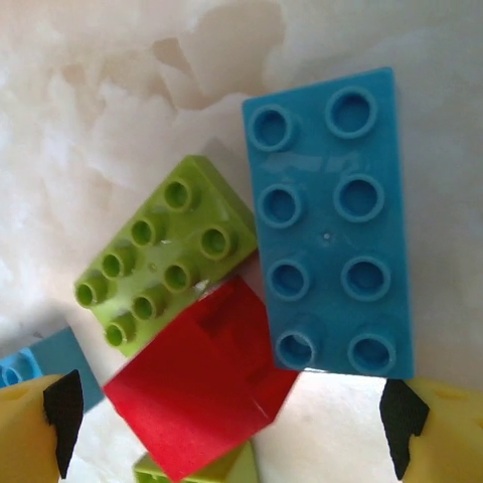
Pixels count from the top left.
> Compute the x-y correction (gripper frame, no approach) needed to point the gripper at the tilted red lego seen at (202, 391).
0.7 cm to the left and 0.0 cm up.
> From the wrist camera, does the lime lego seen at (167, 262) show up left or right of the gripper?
Left, no doubt.
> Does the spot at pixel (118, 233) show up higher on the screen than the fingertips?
Yes.
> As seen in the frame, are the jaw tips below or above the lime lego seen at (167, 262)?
In the frame, the jaw tips are below the lime lego seen at (167, 262).
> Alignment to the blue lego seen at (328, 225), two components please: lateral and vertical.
It needs 2.1 cm to the right and 4.0 cm up.
